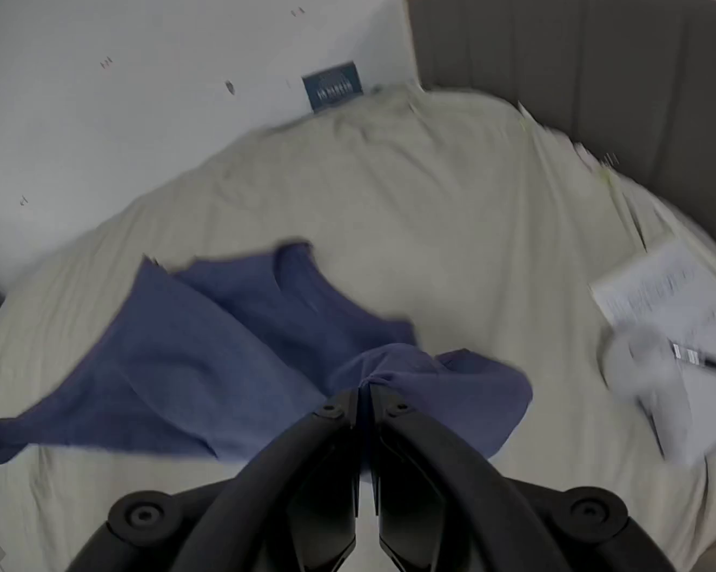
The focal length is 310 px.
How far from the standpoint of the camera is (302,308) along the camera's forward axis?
0.304 metres

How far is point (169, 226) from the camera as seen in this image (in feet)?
1.789

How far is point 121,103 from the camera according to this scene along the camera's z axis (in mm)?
671

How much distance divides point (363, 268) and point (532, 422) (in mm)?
220

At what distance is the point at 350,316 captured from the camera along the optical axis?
0.287m

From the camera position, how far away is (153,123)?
761mm

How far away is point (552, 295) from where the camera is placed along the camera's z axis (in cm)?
24.4

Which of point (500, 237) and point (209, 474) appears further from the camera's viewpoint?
point (500, 237)

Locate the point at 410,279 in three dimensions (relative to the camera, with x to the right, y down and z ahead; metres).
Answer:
(0.052, -0.006, 0.302)

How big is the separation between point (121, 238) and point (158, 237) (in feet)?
0.643

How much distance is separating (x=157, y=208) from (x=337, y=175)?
50.0 cm

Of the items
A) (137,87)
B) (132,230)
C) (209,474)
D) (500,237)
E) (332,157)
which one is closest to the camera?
(209,474)

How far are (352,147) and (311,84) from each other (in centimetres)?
54.4

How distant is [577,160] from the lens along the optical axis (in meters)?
0.312

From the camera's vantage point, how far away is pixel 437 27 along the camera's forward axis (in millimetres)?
548

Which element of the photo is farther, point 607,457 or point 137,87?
point 137,87

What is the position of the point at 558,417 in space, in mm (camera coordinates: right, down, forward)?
(151, 105, 189)

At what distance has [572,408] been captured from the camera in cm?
18.9

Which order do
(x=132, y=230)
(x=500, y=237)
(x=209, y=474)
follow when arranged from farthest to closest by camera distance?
(x=132, y=230) > (x=500, y=237) > (x=209, y=474)

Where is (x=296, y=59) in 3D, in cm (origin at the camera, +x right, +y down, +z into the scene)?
(-20.3, -70.1, 77.3)

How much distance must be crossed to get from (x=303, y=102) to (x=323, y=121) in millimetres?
339

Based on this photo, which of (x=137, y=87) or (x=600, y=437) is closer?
(x=600, y=437)

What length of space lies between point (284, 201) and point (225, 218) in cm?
11.5
